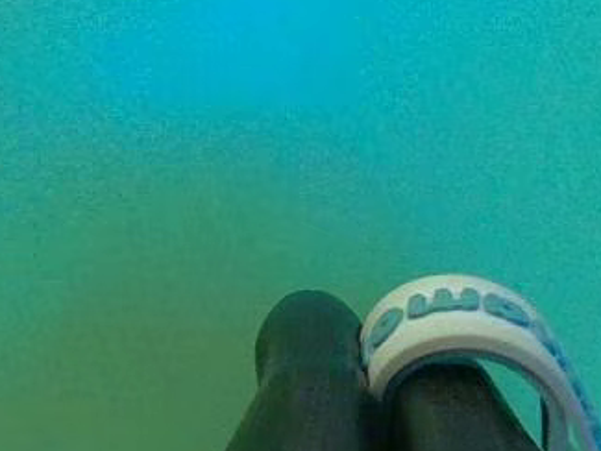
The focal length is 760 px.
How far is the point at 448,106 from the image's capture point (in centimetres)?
11.7

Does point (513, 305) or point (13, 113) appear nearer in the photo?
point (513, 305)

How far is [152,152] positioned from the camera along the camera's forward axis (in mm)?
113

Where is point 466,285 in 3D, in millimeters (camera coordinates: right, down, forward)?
(19, 7, 83)

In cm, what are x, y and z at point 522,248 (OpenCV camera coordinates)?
(3.6, 0.4, 12.0)

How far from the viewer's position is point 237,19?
0.112 meters

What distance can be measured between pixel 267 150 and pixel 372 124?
0.017 metres

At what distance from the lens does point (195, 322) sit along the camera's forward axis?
0.380 ft

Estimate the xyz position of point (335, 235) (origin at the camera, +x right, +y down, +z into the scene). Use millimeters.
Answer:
(5, 2, 116)

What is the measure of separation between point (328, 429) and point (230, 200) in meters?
0.052

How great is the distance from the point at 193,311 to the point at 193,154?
0.024 m

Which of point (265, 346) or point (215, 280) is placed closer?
point (265, 346)

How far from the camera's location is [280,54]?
0.113 metres

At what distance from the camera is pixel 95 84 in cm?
11.1

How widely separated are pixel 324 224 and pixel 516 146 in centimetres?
3.3

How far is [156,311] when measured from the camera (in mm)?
115

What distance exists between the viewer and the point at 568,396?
0.080m

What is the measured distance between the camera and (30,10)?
0.110 meters

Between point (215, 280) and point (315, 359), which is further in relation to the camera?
point (215, 280)

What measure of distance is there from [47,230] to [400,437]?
0.065 m
